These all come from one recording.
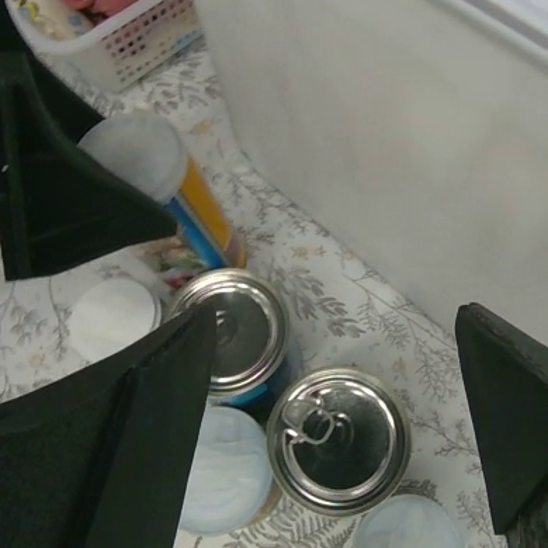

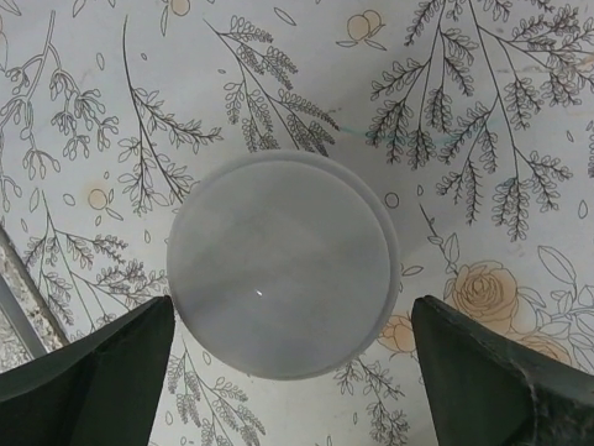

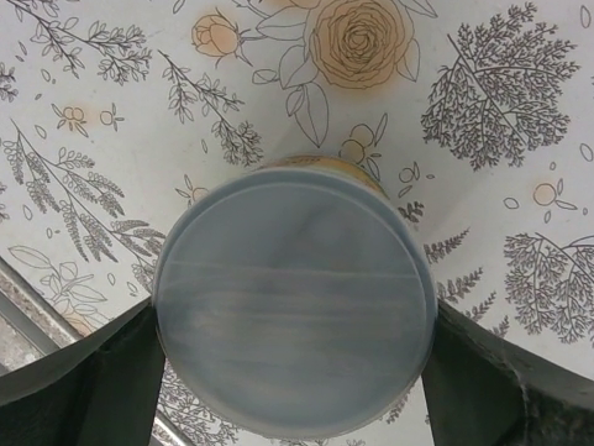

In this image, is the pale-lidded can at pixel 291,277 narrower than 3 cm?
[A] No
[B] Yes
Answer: A
